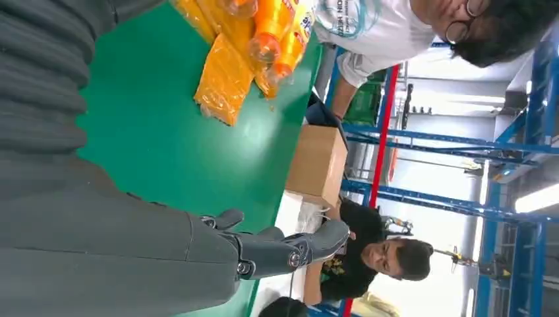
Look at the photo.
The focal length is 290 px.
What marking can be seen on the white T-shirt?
It has a round blue-green print with lettering on the front.
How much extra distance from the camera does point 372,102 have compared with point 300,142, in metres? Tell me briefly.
Looks like 1.949 m.
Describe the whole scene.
The view is turned sideways and shows a dark robotic arm and hand over a green table with orange packets and bottles on it. Two people are nearby, one in a white T-shirt and one in a dark top, with a cardboard box by the table. Behind them are blue metal racks and bright lights in what looks like a workshop or warehouse.
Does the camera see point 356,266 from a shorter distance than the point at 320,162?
no
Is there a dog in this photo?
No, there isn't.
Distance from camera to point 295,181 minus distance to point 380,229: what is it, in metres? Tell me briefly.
Depth difference is -0.628 m.
